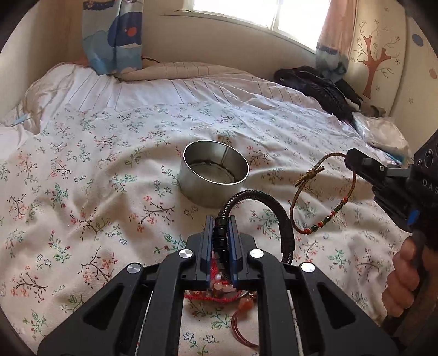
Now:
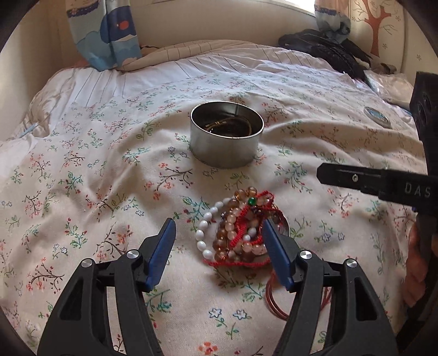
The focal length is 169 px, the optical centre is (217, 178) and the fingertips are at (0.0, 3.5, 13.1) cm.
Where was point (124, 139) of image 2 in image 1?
[113, 163]
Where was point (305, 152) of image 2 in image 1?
[281, 199]
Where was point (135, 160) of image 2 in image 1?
[122, 189]
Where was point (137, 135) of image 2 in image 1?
[125, 161]
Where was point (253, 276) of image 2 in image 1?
[221, 308]
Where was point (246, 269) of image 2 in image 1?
[216, 302]
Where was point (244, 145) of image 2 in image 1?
[227, 188]
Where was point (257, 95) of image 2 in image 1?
[244, 136]
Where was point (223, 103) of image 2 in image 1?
[213, 143]
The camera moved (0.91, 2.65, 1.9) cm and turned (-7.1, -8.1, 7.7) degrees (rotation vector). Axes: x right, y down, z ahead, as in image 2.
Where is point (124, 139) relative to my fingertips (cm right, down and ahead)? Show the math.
In image 1: (113, 163)
Lens distortion: too large to triangulate
Depth ≈ 23.2 cm
Right of the camera ≈ -14.6 cm
Down from the camera ≈ -6.1 cm
From the fingertips = (right, down, depth) - fingertips = (-14.6, -6.1, 23.2) - (0.0, 3.5, 13.1) = (-14.6, -9.6, 10.1) cm
Is that point where the fingertips would close? no
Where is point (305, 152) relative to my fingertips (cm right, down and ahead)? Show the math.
In image 1: (281, 199)
Lens distortion: too large to triangulate
Depth ≈ 23.2 cm
Right of the camera ≈ 13.5 cm
Down from the camera ≈ -4.0 cm
From the fingertips = (right, down, depth) - fingertips = (13.5, -4.0, 23.2) - (0.0, 3.5, 13.1) = (13.5, -7.5, 10.1) cm
Is that point where the fingertips would close? no
